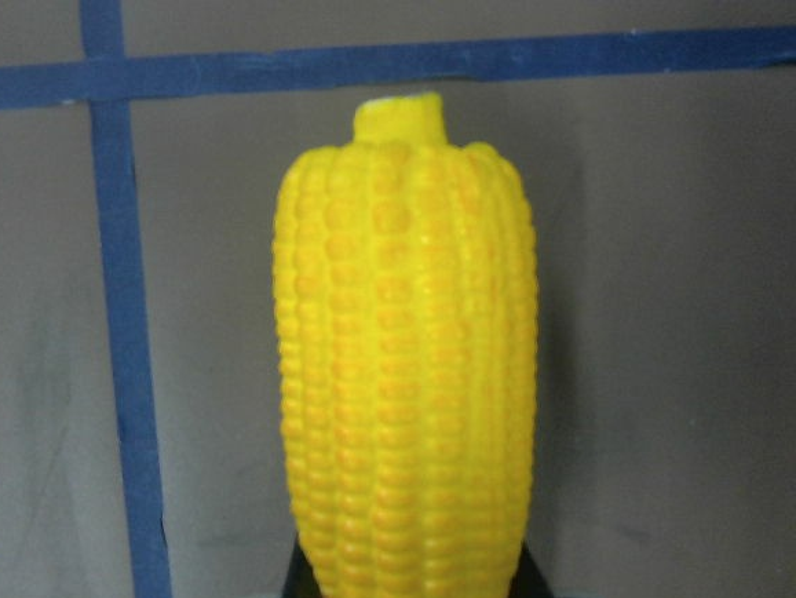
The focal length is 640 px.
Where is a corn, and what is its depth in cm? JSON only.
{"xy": [405, 262], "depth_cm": 10.6}
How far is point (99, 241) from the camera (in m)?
0.150
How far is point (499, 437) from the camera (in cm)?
11.1
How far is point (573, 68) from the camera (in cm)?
14.7
